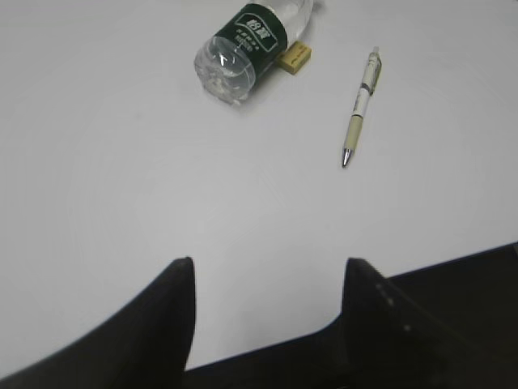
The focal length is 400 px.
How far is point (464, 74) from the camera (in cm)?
41.3
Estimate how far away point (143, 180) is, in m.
0.360
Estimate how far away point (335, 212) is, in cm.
34.7
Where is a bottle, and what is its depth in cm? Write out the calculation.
Position in the image: (232, 60)
Endpoints: (230, 19), (275, 58)
Apparent size = √((275 − 230)² + (58 − 19)²) = 60 px
Actual size ≈ 5.4 cm
Distance = focal length × actual size / apparent size = 400 × 5.4 / 60 = 36.0 cm
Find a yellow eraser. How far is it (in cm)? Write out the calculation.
Position in the image: (292, 60)
Endpoints: (284, 69), (305, 45)
Apparent size = √((305 − 284)² + (69 − 45)²) = 32 px
Actual size ≈ 3.4 cm
Distance = focal length × actual size / apparent size = 400 × 3.4 / 32 = 42.5 cm
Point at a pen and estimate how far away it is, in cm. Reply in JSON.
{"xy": [373, 69], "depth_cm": 40.5}
